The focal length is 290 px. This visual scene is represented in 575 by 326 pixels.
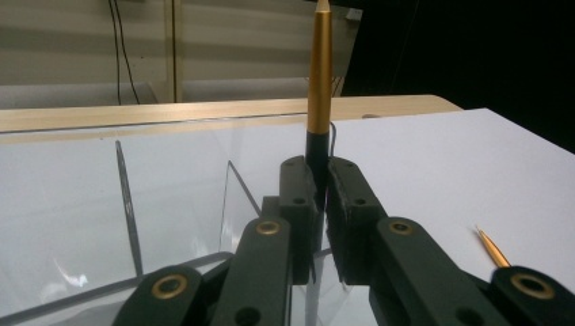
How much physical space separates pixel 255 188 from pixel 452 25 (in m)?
1.429

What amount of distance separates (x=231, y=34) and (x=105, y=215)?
52.65 inches

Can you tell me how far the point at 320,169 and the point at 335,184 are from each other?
0.041 ft

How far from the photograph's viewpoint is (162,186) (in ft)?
0.698

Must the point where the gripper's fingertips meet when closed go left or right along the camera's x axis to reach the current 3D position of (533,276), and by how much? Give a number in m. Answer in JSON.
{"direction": "right", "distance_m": 0.038}

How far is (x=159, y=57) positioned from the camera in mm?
1235

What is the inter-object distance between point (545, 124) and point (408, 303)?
1322 mm

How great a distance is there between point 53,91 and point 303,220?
1380 millimetres

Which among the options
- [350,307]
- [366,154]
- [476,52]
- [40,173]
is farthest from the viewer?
[476,52]

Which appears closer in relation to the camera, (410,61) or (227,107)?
(227,107)

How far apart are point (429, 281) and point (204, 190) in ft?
0.613

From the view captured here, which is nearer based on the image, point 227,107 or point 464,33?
point 227,107

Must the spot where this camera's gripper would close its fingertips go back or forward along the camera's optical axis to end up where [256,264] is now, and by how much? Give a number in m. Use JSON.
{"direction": "back", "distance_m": 0.054}

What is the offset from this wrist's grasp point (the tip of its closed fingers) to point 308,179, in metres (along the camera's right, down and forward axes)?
(-0.004, -0.001, -0.019)

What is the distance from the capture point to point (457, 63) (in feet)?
4.176

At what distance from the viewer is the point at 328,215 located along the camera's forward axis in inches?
3.78

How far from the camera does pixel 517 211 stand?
0.934 feet

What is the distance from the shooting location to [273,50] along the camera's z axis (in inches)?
59.83

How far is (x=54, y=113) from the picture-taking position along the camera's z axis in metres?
0.297

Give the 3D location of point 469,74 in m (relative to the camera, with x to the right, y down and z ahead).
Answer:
(0.776, -0.375, 1.235)

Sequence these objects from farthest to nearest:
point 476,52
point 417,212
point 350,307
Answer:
point 476,52
point 417,212
point 350,307

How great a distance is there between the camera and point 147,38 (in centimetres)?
116.7

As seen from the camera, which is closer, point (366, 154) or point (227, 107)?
point (366, 154)

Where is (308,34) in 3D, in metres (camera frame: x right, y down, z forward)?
(0.116, -0.687, 1.575)

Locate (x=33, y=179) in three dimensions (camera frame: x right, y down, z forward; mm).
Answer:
(-169, 12, 193)

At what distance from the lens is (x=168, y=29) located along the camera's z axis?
119.1cm

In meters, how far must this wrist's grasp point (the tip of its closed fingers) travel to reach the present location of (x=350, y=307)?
0.098
